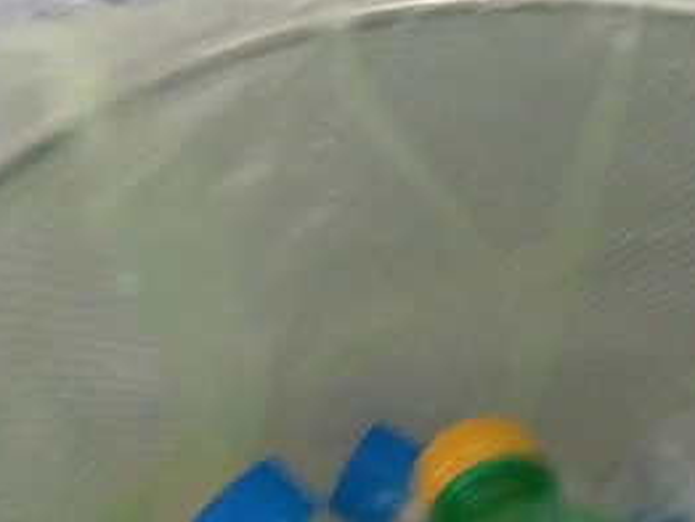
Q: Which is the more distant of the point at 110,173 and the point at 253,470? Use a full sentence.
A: Between the point at 110,173 and the point at 253,470, the more distant from the lens is the point at 253,470.
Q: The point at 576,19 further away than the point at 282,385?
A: no
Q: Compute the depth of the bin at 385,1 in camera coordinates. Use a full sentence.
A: The picture puts the bin at 385,1 at a depth of 200 mm.
